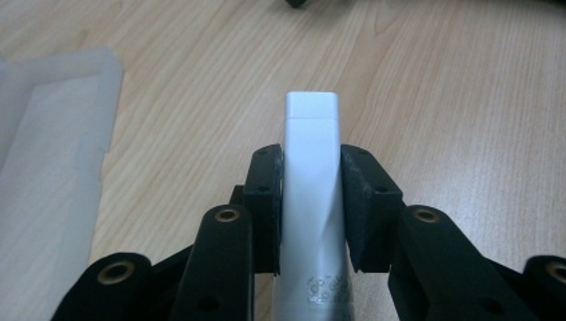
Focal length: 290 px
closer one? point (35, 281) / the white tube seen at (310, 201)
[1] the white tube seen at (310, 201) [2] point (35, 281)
[1] the white tube seen at (310, 201)
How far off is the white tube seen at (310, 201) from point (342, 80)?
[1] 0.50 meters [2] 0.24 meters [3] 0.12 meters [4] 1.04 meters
[3] 0.12 meters
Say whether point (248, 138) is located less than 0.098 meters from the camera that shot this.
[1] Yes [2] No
[2] No
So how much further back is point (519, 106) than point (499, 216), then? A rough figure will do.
0.03 meters
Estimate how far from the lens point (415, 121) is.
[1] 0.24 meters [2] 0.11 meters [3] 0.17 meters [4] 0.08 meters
[3] 0.17 meters
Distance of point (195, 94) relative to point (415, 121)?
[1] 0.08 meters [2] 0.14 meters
[2] 0.14 meters
